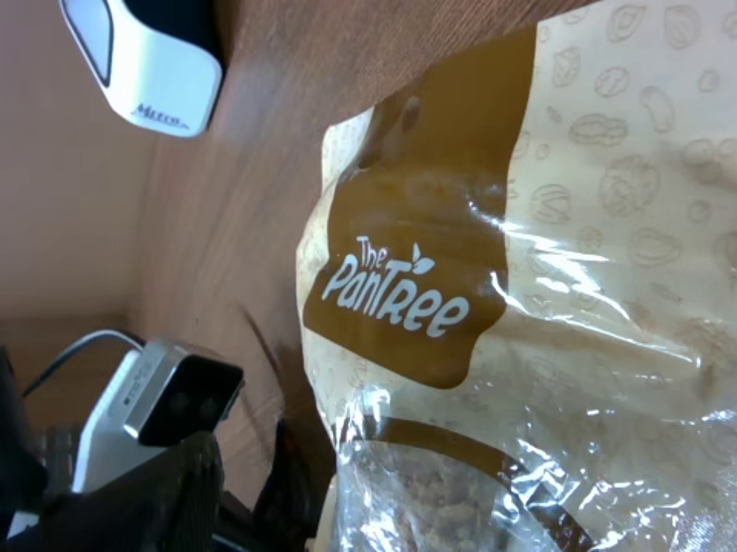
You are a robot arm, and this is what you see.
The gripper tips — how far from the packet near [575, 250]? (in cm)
5
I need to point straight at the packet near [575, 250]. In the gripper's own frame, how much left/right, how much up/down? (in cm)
right by 2, up by 4
